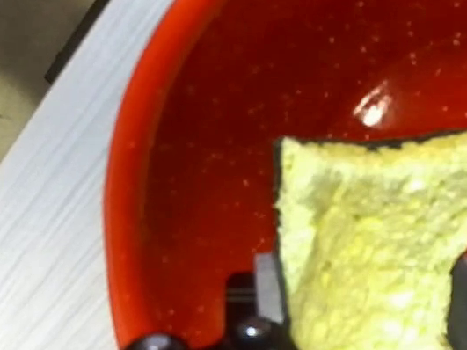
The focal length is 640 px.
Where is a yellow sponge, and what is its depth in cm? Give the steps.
Pixel: (381, 201)
Opposite edges: (279, 261), (457, 258)
Size in the image = sqrt((457 - 279)^2 + (261 - 258)^2) = 178 px
Actual size: about 4.6 cm
Depth = focal length * actual size / size in the image = 640 * 4.6 / 178 = 16.5 cm
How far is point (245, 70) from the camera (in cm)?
15.1
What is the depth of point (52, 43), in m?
1.20
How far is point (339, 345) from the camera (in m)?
0.16
